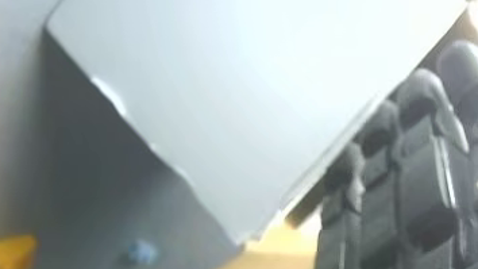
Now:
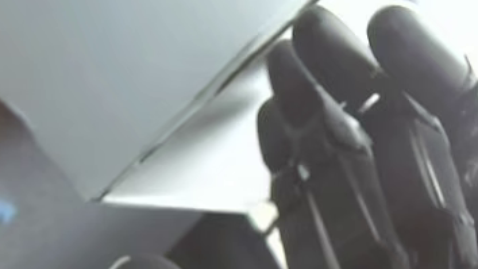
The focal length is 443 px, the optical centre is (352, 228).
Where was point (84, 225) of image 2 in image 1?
[208, 265]
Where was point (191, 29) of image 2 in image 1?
[320, 97]
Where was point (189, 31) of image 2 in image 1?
[318, 99]
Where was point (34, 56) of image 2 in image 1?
[194, 127]
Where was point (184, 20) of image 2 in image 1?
[314, 90]
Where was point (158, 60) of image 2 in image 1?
[293, 125]
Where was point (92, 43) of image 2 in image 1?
[240, 115]
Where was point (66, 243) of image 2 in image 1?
out of view
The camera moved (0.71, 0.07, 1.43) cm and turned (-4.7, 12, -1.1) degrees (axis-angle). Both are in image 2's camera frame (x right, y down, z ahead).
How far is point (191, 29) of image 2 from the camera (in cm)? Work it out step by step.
Same point in image 1: (320, 97)
Lens distortion: small
With the camera's turn undone = (320, 97) rotated by (4.7, -12, 1.1) degrees = (225, 49)
Parallax in x = 225 - 191 = 34 px
Pixels from centre = 225 - 352 = -127 px
Depth = (focal length × move right - pixels from centre × move ahead) / parallax = (443 × 0.71 - (-127) × 1.43) / 34 = (314.53 - (-181.61)) / 34 = 496.14 / 34 = 14.6 cm
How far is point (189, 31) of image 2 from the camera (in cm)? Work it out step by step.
Same point in image 1: (318, 99)
Lens distortion: small
With the camera's turn undone = (318, 99) rotated by (4.7, -12, 1.1) degrees = (222, 51)
Parallax in x = 222 - 189 = 33 px
Pixels from centre = 222 - 352 = -130 px
Depth = (focal length × move right - pixels from centre × move ahead) / parallax = (443 × 0.71 - (-130) × 1.43) / 33 = (314.53 - (-185.9)) / 33 = 500.43 / 33 = 15.2 cm
